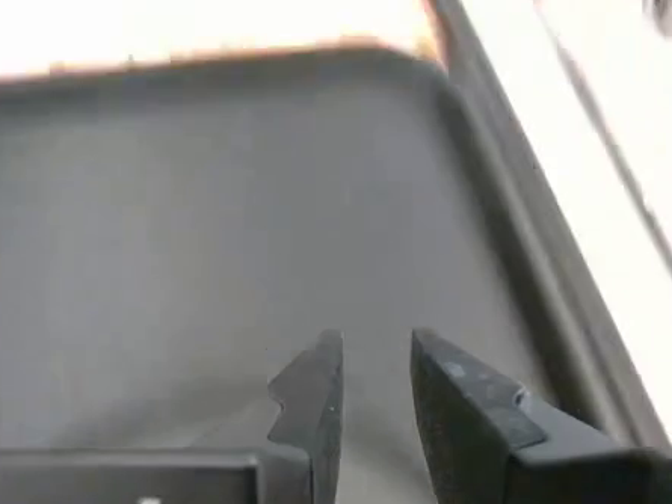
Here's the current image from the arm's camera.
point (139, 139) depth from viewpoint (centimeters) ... 27
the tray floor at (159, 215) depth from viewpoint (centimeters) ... 26
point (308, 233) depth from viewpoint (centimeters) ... 27
